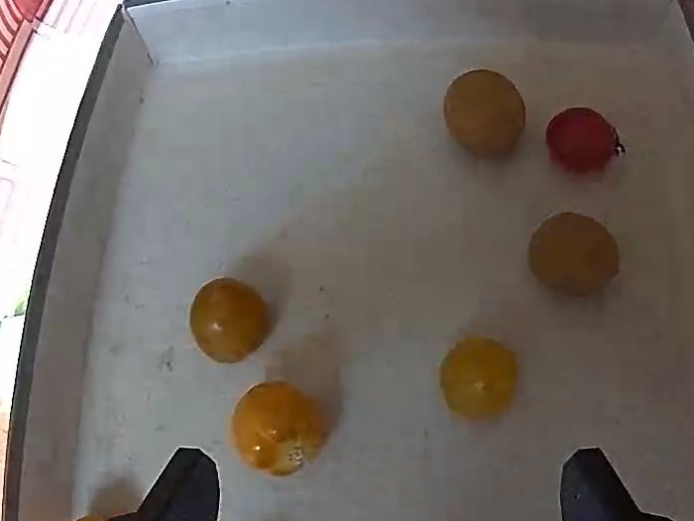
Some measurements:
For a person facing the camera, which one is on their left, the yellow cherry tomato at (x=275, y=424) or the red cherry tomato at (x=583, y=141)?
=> the red cherry tomato
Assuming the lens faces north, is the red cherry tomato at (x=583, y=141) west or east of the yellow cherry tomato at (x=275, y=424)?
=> east
